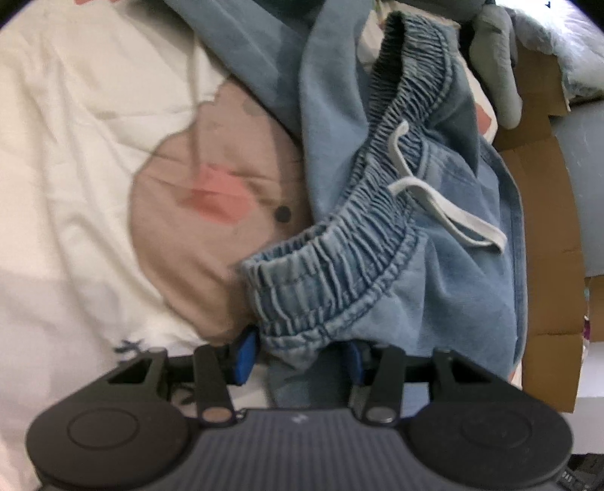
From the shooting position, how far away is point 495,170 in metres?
0.318

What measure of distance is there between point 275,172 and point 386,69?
0.154m

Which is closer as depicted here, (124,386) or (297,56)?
(124,386)

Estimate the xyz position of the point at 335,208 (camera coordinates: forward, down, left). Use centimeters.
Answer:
(14.7, -3.2, -1.9)

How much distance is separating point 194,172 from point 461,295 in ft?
0.530

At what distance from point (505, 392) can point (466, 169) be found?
0.181m

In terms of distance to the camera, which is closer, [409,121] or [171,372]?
[171,372]

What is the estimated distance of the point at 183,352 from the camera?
0.395ft

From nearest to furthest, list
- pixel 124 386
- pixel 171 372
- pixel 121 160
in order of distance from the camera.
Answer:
pixel 124 386 < pixel 171 372 < pixel 121 160

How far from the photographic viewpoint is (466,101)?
6.36 inches

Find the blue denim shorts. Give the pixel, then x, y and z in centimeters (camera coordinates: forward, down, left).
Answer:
[434, 264], at (14.1, -0.2, -7.4)

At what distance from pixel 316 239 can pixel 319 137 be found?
0.067 meters

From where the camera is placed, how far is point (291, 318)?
12.0 cm

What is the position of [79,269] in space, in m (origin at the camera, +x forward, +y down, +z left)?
(0.089, 0.000, 0.093)

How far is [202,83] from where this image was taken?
5.14 inches

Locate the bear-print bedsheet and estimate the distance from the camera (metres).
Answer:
[94, 151], 0.095 metres

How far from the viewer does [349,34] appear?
5.40 inches

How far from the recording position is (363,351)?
102 millimetres

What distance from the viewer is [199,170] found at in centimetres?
13.1
